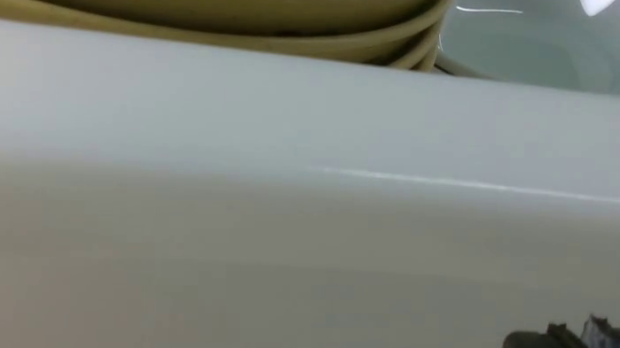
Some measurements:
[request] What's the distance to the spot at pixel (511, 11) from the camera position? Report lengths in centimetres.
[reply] 37.5 centimetres
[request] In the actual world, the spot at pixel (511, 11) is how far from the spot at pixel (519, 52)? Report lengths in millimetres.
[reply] 25 millimetres
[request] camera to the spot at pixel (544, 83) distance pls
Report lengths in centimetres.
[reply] 34.8 centimetres
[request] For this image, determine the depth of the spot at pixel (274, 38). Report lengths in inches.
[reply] 7.3 inches
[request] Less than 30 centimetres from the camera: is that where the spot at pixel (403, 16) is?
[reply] Yes
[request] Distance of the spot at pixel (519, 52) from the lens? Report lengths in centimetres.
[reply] 36.1 centimetres
